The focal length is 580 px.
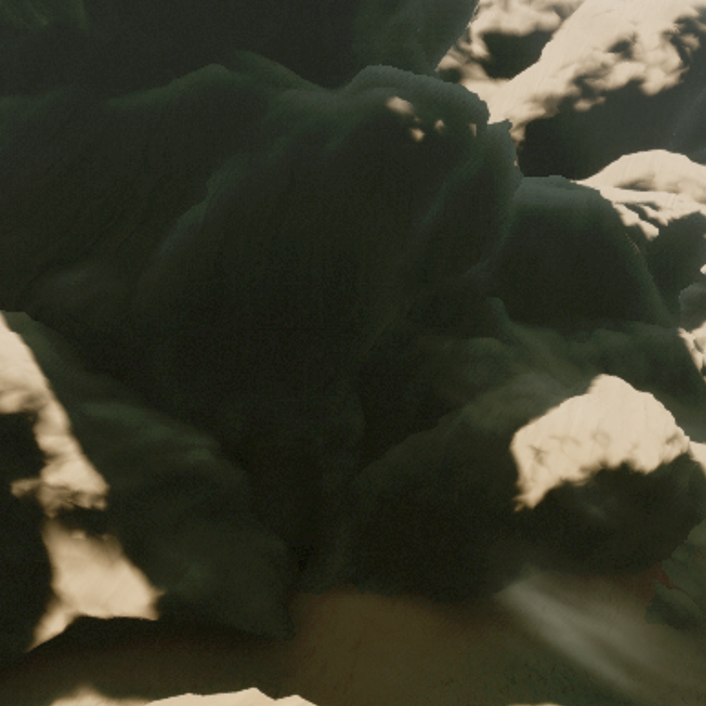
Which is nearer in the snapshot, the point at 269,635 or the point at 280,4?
the point at 269,635

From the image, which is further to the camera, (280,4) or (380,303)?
(280,4)

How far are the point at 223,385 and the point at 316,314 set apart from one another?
6.54 meters

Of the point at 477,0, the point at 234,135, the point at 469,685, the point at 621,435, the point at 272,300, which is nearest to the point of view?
the point at 469,685

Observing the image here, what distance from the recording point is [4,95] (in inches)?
1678

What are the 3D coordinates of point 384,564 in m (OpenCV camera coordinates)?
(1.67, 10.41, 28.83)

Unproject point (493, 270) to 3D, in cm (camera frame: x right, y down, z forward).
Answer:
(1032, -597, 4133)

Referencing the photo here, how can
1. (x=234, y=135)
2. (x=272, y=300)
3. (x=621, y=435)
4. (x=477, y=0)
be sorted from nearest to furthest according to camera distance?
(x=621, y=435)
(x=272, y=300)
(x=234, y=135)
(x=477, y=0)

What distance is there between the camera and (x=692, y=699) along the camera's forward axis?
23858 millimetres

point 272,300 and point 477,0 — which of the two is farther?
point 477,0

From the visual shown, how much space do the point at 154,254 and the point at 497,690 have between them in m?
29.0

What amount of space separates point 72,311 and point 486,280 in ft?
81.0

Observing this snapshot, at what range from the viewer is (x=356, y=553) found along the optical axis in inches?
1145

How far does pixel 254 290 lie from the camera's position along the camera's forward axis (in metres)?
32.4

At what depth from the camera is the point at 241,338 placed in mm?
33734

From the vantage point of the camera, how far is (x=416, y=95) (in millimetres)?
34192

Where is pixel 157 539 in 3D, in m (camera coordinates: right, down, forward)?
(-8.06, 7.91, 26.40)

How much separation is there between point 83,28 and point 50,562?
3554 cm

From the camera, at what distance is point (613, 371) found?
3547 centimetres

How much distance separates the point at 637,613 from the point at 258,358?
2418cm

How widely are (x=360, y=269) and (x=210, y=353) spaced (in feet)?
31.5

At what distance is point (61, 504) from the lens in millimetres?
25925

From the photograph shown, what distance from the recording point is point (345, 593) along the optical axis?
27.8m
